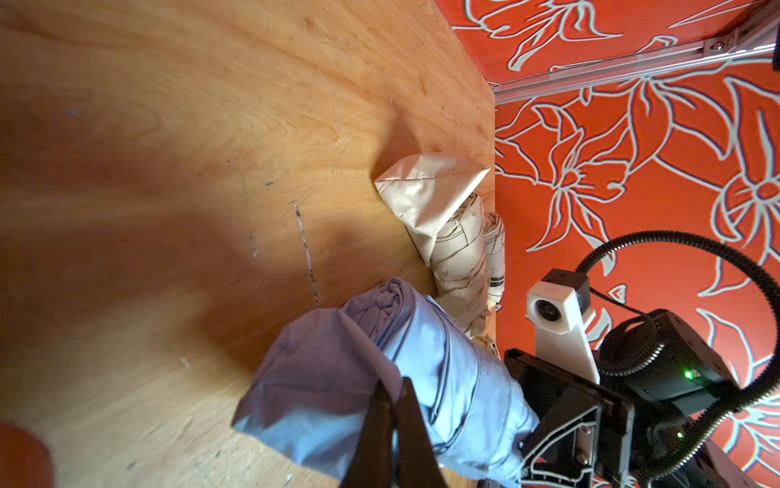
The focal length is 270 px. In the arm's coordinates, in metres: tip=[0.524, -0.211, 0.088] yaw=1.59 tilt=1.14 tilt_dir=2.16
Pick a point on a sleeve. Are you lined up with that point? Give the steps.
Sleeve: pixel (313, 380)
Where the gripper would land if lowered straight down: (271, 356)
Offset right in the picture ≈ -0.015 m (measured in the arm's xy plane; from this camera angle, the point appears right of the landing spot)
Offset up in the picture ≈ 0.004 m
Picture right, in the arm's axes = (cos(yaw), sin(yaw)) = (cos(1.59), sin(1.59)) = (-0.019, 1.000)
Picture up, in the arm's axes = (-sin(yaw), cos(yaw)) = (-1.000, -0.019)
Move = offset right × picture right + offset up × picture up = -0.015 × (-0.019, 1.000) + 0.004 × (-1.000, -0.019) = (-0.004, -0.015) m
New position = tip + move = (0.524, -0.211) + (-0.004, -0.015) = (0.520, -0.226) m
Distance to move = √((-0.004)² + (-0.015)²) = 0.016 m
Lined up (within 0.02 m)? 0.016 < 0.02, so yes
